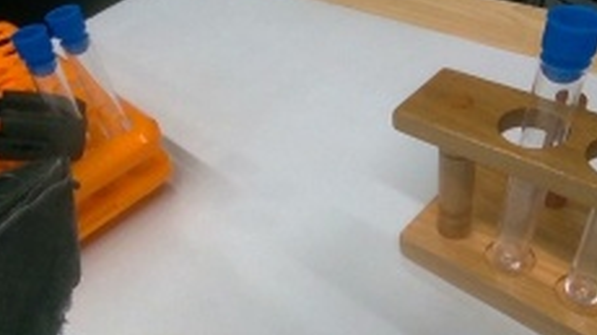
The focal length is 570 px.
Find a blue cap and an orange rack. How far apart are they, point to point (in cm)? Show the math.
Blue cap: pixel (574, 22), depth ≈ 16.2 cm
Orange rack: pixel (123, 167), depth ≈ 29.1 cm
Difference in the image plane ≈ 17.2 cm
Depth difference = 29.1 - 16.2 = 12.9 cm
Distance = √(difference in the image plane² + depth difference²) = √(17.2² + 12.9²) = 21.5 cm
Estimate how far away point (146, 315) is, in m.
0.264
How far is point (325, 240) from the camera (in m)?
0.280
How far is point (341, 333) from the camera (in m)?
0.239
